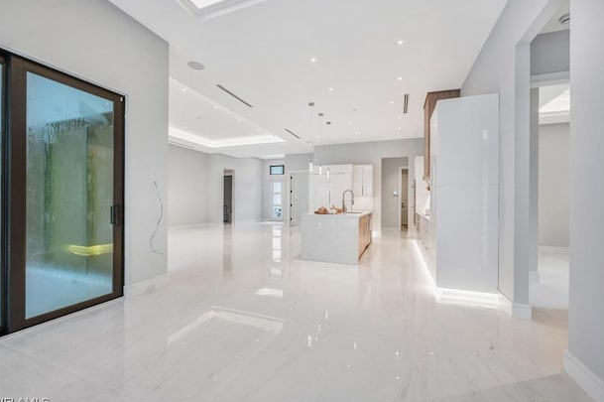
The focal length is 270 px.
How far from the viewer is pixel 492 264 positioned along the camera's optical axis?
10.4 feet

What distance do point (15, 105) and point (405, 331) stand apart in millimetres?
3880

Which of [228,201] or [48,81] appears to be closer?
[48,81]

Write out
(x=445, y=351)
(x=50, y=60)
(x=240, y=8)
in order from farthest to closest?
1. (x=240, y=8)
2. (x=50, y=60)
3. (x=445, y=351)

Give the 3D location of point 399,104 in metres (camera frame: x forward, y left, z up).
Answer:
(6.29, -2.22, 2.19)

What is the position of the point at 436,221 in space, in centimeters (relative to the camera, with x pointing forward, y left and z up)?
(351, -172, -27)

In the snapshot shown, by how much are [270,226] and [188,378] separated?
1017cm

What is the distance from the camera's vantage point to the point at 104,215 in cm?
307

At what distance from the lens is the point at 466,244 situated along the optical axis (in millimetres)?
3301

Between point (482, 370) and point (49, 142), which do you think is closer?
point (482, 370)

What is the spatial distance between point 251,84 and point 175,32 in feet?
6.05

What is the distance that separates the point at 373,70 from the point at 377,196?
232 inches

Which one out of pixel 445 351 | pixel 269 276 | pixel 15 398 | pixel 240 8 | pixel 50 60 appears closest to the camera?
pixel 15 398

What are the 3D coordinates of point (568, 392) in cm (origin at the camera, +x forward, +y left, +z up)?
(162, -157, -113)

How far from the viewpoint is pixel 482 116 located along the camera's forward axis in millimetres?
3208

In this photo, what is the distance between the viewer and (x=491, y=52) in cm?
353

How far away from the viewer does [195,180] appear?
11.6 m

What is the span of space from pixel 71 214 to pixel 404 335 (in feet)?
11.2

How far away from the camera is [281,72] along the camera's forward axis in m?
4.75

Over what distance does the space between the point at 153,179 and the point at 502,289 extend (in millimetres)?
4382

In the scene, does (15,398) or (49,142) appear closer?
(15,398)

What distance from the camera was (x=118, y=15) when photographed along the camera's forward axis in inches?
122

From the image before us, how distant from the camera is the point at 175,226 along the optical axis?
10.5m
